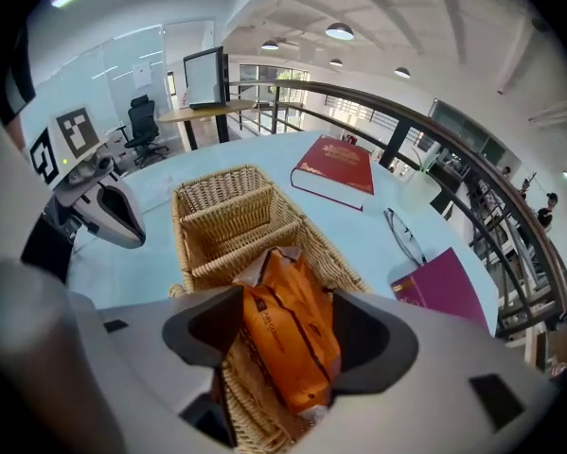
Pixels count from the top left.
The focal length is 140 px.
> The spot at pixel <202, 136> — depth? Reply in plain English.
From where the picture was taken, the spot at pixel <202, 136> is about 2335 millimetres away.
> How much farther away does the spot at pixel <266, 220> sit than the spot at pixel <187, 194>? Reply in plain English.
The spot at pixel <266, 220> sits deeper in the scene than the spot at pixel <187, 194>, by 56 millimetres.
> At what distance from the camera does the spot at pixel <215, 111> appear? Reply in plain English.
In this image, the depth of the spot at pixel <215, 111> is roughly 852 millimetres.
> From where the camera sits, does the spot at pixel <370, 113> lie nearer than the spot at pixel <219, 96>? Write 1 for yes and 0 for no.
0
> What's the distance from my viewpoint to the spot at pixel <338, 155>? Reply in plain English.
The spot at pixel <338, 155> is at a depth of 332 millimetres.
> The spot at pixel <219, 96> and the spot at pixel <215, 111>: distance? Reply in plain English.
The actual distance between the spot at pixel <219, 96> and the spot at pixel <215, 111> is close to 122 millimetres.
> Let me check the distance from the spot at pixel <202, 136> to the spot at pixel <266, 220>. Reply in plain English.
The distance separating the spot at pixel <202, 136> and the spot at pixel <266, 220> is roughly 3196 millimetres.
